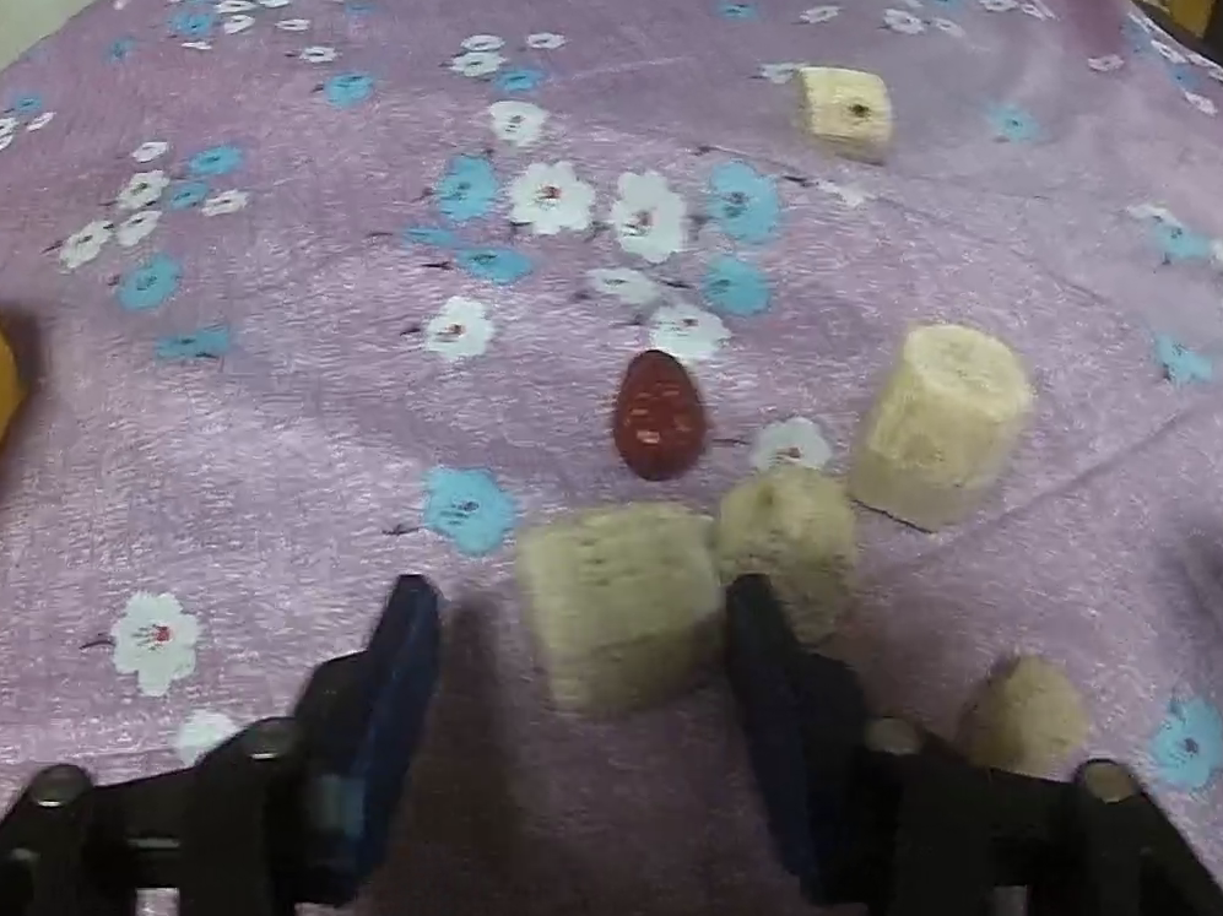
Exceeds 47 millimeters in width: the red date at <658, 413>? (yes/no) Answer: no
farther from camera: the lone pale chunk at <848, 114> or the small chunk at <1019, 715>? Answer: The lone pale chunk is deeper.
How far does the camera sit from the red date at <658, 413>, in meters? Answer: About 0.149 meters from the camera.
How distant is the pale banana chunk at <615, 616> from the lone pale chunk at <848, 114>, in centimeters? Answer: I get 17.8 centimeters.
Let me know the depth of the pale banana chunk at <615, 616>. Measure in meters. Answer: Close to 0.106 meters.
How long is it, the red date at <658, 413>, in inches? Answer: Approximately 1.1 inches.
